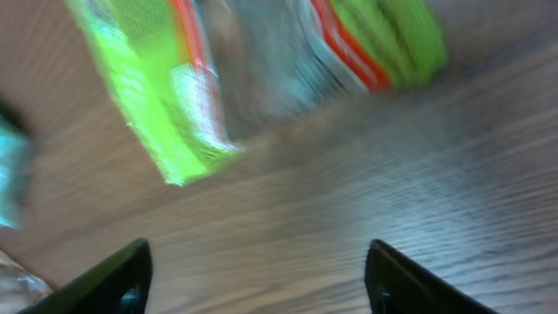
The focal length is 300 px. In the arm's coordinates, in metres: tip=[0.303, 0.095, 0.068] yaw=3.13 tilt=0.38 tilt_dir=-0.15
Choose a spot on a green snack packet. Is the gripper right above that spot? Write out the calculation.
Green snack packet: pixel (196, 101)
Spot straight below the gripper: (310, 161)
Error right in the image: about -0.068 m
Error up in the image: about 0.027 m
Image right, in the arm's axes = (cos(yaw), sin(yaw)) = (cos(3.13), sin(3.13)) = (-1.000, 0.012)
Image up, in the arm's axes = (-sin(yaw), cos(yaw)) = (-0.012, -1.000)
Move = error right * image right + error up * image up = -0.068 * (-1.000, 0.012) + 0.027 * (-0.012, -1.000) = (0.068, -0.028) m
New position = tip + move = (0.303, 0.095) + (0.068, -0.028) = (0.371, 0.067) m
Distance to move = sqrt(0.068^2 + (-0.028)^2) = 0.074 m
Lined up (within 0.02 m)? 0.074 >= 0.02, so no
